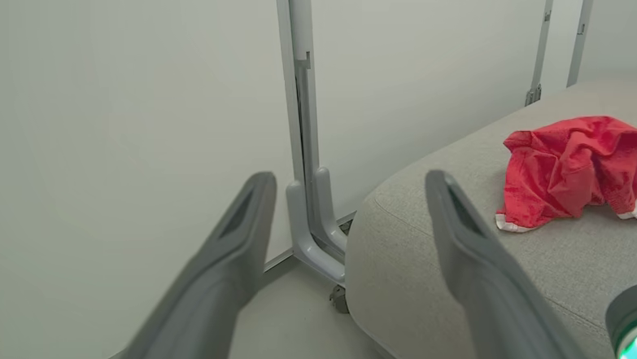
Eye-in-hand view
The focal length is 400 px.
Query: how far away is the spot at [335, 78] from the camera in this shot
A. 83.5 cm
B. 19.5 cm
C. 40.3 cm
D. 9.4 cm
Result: A
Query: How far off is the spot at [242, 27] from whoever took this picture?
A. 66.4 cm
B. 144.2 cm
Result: A
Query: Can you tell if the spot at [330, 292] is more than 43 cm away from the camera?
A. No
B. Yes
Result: B
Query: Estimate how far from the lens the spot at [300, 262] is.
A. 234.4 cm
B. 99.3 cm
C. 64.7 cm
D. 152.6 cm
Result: B
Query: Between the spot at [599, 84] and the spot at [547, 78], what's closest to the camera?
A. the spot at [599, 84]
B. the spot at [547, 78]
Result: A
